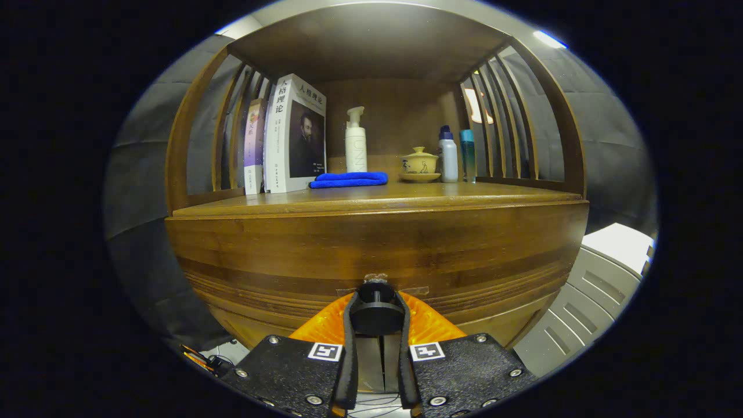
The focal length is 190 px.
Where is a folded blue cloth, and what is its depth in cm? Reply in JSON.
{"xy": [349, 179], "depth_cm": 32.4}
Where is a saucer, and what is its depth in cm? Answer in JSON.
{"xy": [420, 178], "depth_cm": 35.2}
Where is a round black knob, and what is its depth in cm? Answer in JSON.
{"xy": [376, 313], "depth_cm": 10.8}
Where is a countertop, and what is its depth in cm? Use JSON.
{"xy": [377, 200], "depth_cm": 13.5}
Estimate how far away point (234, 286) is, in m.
0.151
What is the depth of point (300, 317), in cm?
15.4
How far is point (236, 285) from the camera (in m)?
0.150
